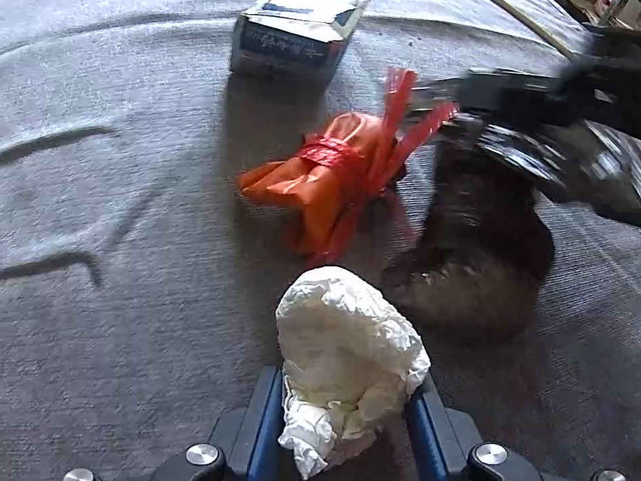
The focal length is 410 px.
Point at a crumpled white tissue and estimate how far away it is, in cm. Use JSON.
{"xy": [348, 340], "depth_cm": 10.7}
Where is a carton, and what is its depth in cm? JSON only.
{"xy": [297, 29], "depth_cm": 17.0}
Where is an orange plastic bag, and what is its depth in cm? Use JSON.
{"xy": [321, 186], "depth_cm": 14.3}
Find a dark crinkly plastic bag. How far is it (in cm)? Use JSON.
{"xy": [475, 240], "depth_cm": 14.2}
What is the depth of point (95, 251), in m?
0.138
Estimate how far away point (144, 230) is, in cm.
14.7
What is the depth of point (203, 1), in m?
0.237
